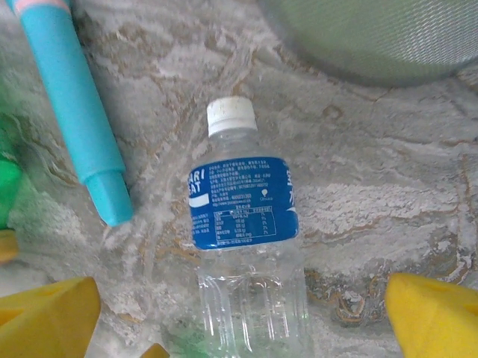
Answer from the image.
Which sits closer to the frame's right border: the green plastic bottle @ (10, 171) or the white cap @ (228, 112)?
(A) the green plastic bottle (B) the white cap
B
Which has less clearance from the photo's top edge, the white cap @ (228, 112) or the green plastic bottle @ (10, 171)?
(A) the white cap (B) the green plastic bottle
A
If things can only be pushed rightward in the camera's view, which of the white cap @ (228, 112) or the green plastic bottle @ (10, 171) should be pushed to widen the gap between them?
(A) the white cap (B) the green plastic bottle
A
